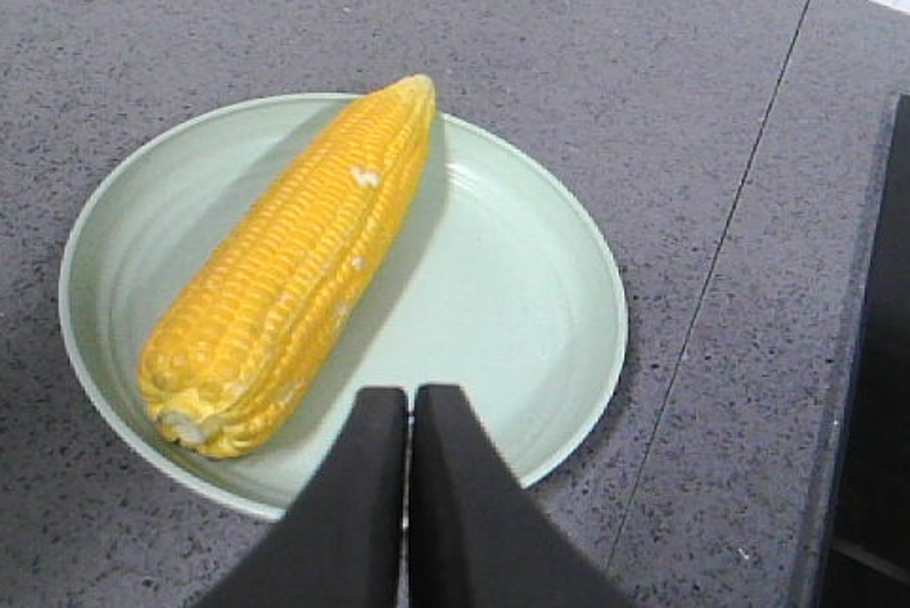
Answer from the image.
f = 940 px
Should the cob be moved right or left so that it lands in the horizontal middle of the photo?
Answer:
Right.
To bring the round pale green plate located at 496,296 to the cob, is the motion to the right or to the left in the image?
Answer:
Left.
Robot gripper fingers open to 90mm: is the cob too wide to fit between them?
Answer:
No.
